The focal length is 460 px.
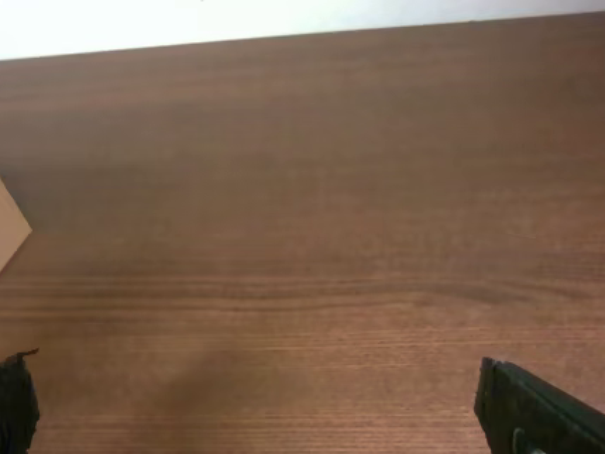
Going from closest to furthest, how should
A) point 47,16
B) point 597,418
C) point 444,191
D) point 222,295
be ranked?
point 597,418
point 222,295
point 444,191
point 47,16

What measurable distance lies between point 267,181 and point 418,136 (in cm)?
14.4

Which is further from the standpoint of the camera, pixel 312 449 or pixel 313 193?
pixel 313 193

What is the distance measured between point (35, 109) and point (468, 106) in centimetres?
45.3

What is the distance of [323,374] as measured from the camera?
25.8 centimetres

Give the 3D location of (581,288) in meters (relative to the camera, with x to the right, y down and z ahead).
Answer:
(0.171, 0.038, 0.298)

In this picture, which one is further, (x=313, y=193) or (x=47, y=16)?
(x=47, y=16)

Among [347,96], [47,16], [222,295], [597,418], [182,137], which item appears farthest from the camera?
[47,16]

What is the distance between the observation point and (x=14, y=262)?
1.043 feet

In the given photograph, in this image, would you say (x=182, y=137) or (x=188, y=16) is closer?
(x=182, y=137)

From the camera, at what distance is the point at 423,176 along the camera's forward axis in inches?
14.81

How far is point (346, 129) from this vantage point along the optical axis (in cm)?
42.8

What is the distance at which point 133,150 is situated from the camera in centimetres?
41.4

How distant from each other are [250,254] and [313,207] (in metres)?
0.065

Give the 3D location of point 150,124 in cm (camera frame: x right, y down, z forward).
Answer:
(-15.3, -10.3, 44.4)

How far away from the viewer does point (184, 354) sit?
266 millimetres

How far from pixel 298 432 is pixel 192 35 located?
0.510 metres

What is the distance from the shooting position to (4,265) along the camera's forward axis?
31.5 centimetres

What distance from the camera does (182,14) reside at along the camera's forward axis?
0.556m

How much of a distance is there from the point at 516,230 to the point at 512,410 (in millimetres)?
270

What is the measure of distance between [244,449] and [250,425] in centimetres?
1.2

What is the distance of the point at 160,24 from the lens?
56.2cm

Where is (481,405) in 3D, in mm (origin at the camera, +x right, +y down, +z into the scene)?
(37, 37, 100)
